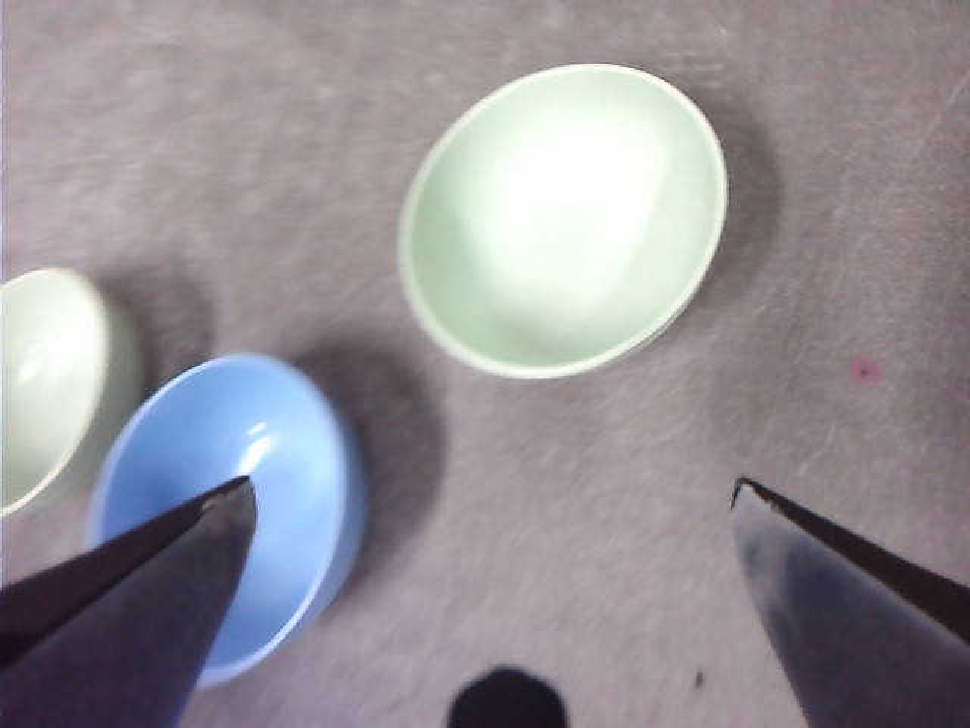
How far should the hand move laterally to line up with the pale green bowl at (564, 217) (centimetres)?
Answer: Right by 3.4cm.
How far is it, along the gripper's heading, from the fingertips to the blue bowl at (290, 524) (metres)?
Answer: 0.179m.
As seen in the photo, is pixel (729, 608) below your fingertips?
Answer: Yes.
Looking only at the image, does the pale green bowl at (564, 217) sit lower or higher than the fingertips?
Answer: Higher.
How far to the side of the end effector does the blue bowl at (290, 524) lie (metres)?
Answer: Left by 0.104m.
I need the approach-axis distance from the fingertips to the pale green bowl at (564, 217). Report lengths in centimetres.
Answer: 22.0cm.
